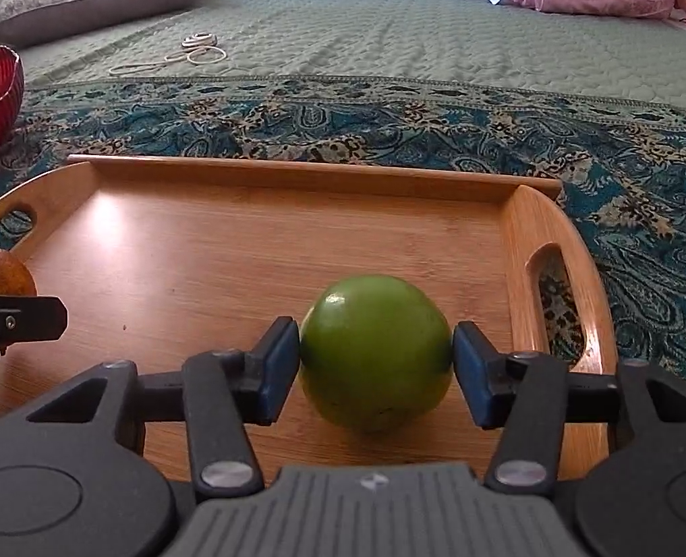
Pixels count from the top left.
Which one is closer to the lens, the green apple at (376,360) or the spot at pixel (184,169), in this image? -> The green apple at (376,360).
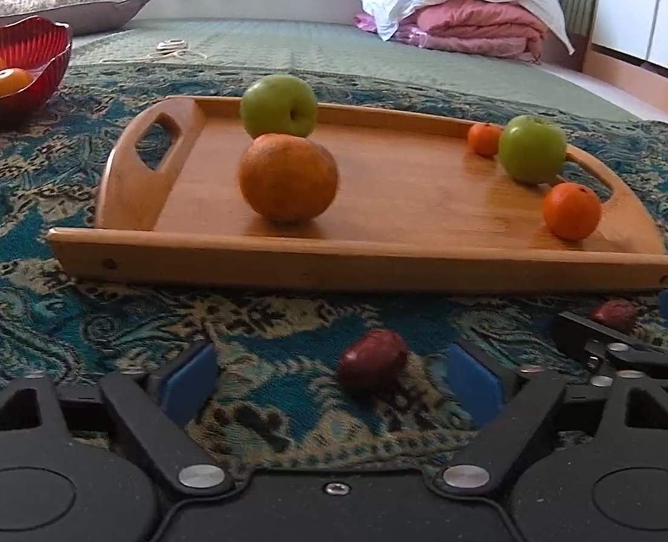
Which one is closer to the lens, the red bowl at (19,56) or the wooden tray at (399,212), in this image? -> The wooden tray.
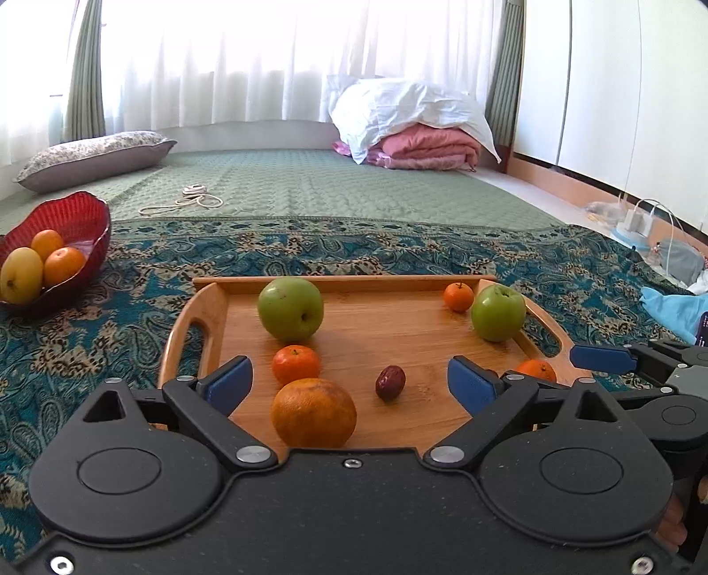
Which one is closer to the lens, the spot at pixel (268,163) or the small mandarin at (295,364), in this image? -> The small mandarin at (295,364).
